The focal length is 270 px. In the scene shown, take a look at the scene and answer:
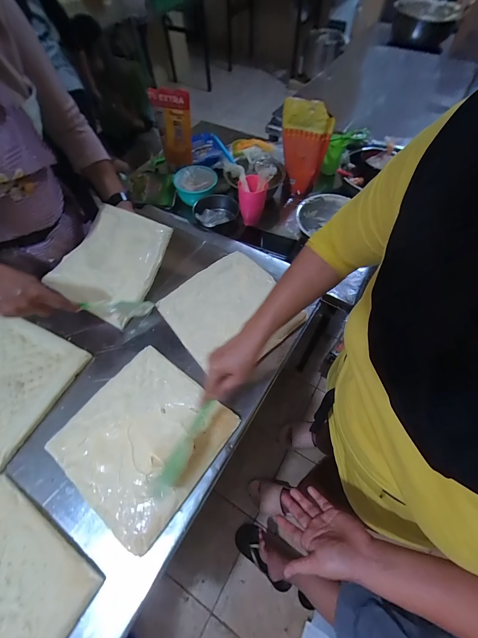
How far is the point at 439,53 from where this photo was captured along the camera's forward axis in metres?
1.557

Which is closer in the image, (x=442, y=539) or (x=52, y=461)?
(x=442, y=539)

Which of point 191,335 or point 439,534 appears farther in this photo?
point 191,335

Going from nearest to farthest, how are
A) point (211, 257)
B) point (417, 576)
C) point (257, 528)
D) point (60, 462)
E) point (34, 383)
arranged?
point (417, 576), point (60, 462), point (34, 383), point (211, 257), point (257, 528)

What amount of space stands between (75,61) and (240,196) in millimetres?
966

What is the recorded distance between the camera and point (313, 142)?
0.815m

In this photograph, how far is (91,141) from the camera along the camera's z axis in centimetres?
66.9

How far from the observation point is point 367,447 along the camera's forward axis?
34.2 centimetres

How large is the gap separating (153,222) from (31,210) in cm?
25.6

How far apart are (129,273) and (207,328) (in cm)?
23.0

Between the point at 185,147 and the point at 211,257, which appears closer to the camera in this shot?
the point at 211,257

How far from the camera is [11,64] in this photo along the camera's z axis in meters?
0.476

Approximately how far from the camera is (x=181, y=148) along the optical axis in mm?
892

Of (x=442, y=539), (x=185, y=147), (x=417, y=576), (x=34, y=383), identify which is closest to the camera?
(x=442, y=539)

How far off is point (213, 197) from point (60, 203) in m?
0.416

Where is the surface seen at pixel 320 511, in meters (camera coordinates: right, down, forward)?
(0.126, 0.300, 0.423)

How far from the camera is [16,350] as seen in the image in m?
0.563

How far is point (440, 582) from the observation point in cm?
29.2

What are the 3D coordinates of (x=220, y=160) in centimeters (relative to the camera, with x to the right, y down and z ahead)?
(-6.7, -56.2, 96.3)

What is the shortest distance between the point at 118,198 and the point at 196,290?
319 mm

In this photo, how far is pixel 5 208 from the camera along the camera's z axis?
0.550m

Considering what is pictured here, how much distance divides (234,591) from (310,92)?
2.108 meters

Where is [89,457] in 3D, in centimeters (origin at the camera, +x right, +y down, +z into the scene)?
(-25.7, 23.7, 46.7)
